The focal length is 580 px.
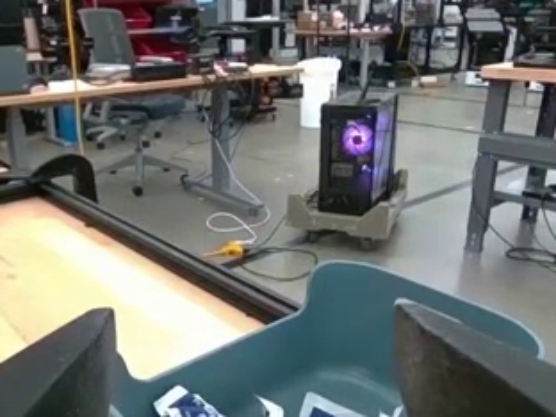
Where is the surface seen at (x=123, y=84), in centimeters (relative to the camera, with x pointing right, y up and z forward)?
(-74.5, 59.5, 270.1)

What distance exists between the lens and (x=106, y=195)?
3595 millimetres

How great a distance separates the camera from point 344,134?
2.75 m

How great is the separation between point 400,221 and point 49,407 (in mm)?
3221

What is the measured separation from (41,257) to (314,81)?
4.44 m

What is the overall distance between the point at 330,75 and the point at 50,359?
4970 mm

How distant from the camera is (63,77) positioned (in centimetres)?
284.0

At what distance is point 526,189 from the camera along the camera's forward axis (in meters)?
3.06

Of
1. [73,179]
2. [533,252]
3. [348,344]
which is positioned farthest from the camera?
[533,252]

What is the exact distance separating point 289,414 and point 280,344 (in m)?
0.04

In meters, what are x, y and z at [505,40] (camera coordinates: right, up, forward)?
(2.077, 1.563, 5.755)

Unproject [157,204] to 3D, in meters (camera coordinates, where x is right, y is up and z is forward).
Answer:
(-0.744, 0.027, 3.458)

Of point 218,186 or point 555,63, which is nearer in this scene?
point 555,63

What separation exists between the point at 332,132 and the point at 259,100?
289.5 centimetres

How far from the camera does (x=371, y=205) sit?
285.0 centimetres

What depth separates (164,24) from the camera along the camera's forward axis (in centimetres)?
527.1

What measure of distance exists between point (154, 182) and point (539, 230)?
7.518ft

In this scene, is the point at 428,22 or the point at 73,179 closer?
the point at 73,179

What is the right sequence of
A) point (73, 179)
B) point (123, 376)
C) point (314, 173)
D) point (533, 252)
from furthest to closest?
point (314, 173) → point (533, 252) → point (73, 179) → point (123, 376)

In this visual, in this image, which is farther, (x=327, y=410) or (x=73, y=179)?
(x=73, y=179)

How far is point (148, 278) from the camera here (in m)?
0.53

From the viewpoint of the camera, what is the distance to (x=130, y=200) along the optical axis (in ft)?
11.44

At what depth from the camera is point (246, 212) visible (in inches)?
130.22
